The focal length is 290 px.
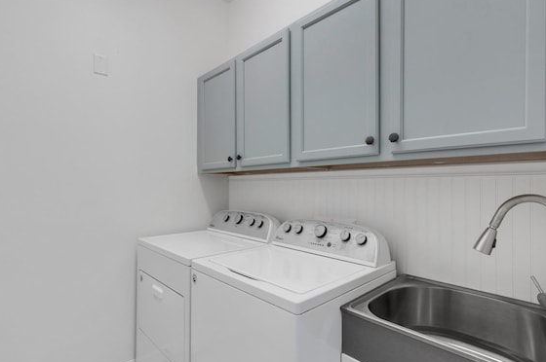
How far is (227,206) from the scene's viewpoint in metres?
2.44

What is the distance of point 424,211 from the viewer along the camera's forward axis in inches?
51.9

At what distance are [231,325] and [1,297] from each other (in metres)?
1.29

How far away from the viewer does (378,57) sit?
3.70 ft

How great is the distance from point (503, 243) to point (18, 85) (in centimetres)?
237

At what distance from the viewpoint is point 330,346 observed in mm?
1005

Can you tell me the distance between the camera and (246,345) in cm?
104

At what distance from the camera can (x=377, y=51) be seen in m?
1.12

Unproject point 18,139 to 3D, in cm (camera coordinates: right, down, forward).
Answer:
(-133, -22, 154)

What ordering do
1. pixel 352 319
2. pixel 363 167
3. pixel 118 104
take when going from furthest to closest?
pixel 118 104
pixel 363 167
pixel 352 319

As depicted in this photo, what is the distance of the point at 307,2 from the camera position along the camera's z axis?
1.84m

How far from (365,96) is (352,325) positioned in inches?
33.9

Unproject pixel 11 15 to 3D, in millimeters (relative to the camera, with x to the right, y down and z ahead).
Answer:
(-1345, -854, 1530)

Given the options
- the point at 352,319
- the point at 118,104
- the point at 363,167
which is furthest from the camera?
the point at 118,104

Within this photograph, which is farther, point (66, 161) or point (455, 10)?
point (66, 161)

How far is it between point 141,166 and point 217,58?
1.07 m

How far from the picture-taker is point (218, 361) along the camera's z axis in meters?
1.17

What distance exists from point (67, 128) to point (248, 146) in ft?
3.38

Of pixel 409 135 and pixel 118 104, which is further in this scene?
pixel 118 104

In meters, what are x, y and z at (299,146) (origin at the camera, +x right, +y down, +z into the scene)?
(0.13, -0.17, 1.44)

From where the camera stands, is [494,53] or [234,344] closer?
[494,53]

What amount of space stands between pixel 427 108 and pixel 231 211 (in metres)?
1.51

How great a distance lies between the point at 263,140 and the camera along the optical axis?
164 cm
